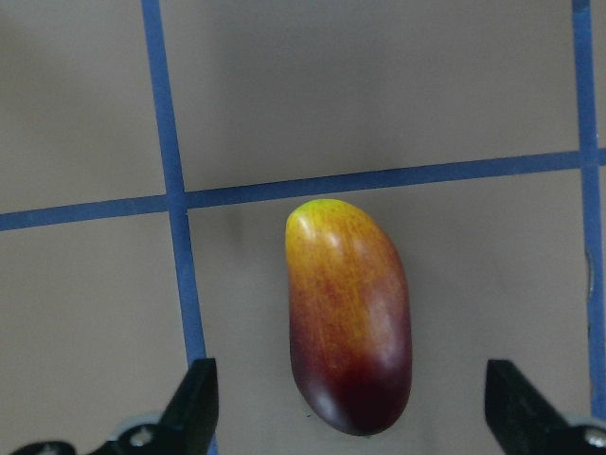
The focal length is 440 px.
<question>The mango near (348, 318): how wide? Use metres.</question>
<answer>Maybe 0.058 metres.</answer>
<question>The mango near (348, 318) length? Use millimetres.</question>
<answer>Looks like 113 millimetres.</answer>
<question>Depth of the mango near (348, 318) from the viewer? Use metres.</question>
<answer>Looks like 0.204 metres.</answer>
